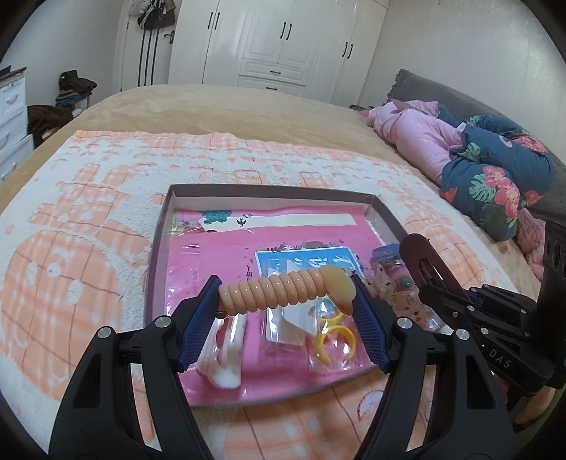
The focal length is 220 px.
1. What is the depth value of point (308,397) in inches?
~5.2 in
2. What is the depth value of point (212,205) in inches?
~10.3 in
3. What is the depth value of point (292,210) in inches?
~11.7 in
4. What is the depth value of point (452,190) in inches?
~21.3 in
